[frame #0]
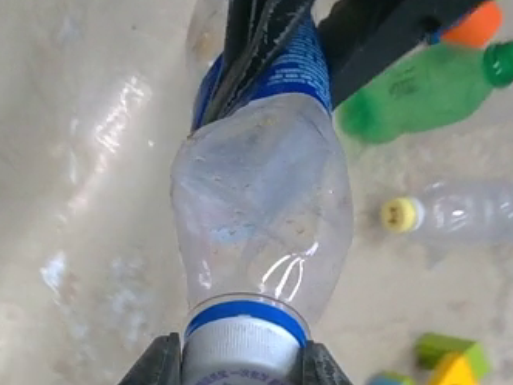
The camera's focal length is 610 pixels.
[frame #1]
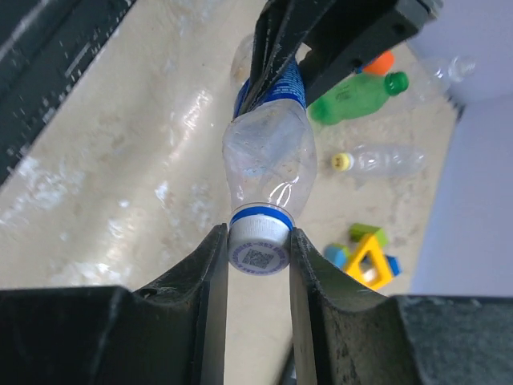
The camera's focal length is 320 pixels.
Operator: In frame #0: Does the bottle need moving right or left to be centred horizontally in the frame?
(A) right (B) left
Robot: B
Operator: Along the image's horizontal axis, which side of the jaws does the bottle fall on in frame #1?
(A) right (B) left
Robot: A
